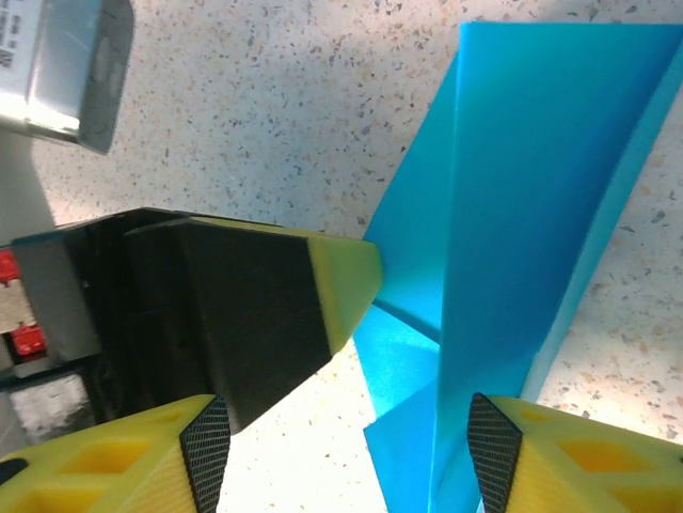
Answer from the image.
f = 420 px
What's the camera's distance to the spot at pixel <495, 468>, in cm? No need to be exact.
about 8 cm
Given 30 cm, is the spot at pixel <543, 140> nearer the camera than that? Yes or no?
yes
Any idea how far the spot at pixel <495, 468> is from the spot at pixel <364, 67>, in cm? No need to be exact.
about 14 cm
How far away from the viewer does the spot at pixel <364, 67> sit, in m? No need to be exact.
about 0.16 m
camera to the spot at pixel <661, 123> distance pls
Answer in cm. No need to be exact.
about 11 cm
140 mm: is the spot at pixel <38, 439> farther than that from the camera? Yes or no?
no
